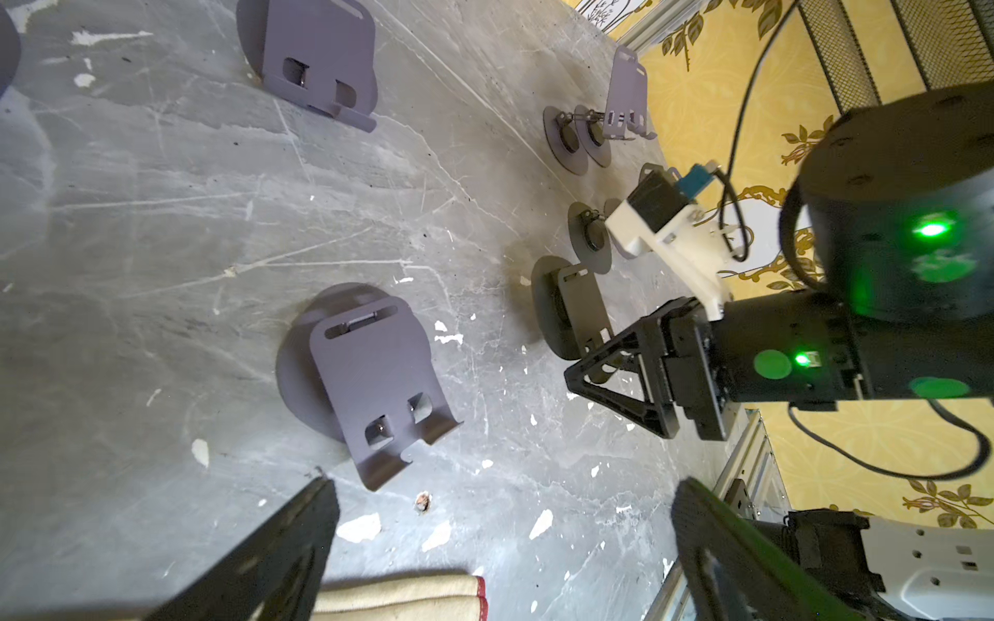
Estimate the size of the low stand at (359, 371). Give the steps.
Real span ≈ 9.1 cm
Edges: (307, 306), (416, 441)
Span in pixels = √((416 - 307)² + (441 - 306)²) = 174 px
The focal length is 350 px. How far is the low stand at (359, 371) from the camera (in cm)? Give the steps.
Depth = focal length × real span / span in pixels = 350 × 9.1 / 174 = 18.3 cm
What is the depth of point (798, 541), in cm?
37.7
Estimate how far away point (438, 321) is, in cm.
24.3
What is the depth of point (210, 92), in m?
0.18
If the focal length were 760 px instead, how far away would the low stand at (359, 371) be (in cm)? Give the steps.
Depth = focal length × real span / span in pixels = 760 × 9.1 / 174 = 39.7 cm
